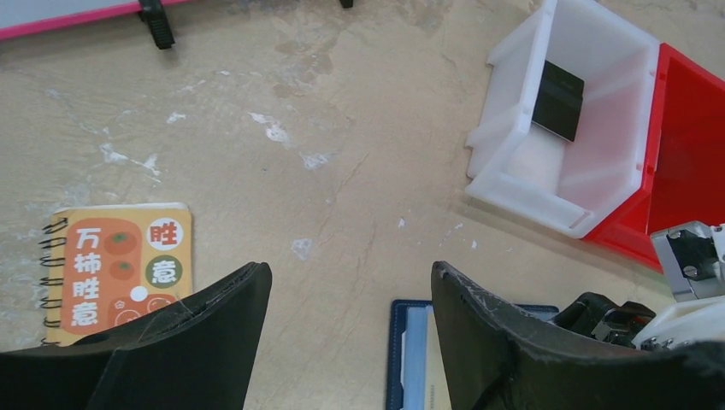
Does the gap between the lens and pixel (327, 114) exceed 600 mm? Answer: No.
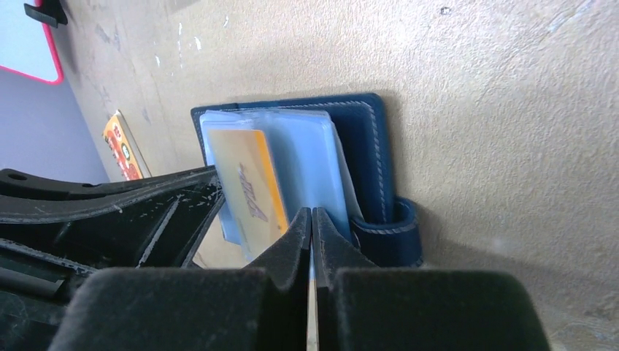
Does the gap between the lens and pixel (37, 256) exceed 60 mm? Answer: Yes.
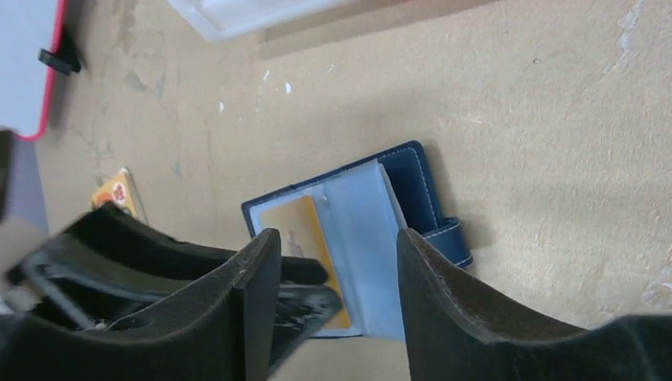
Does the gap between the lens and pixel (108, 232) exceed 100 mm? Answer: Yes.
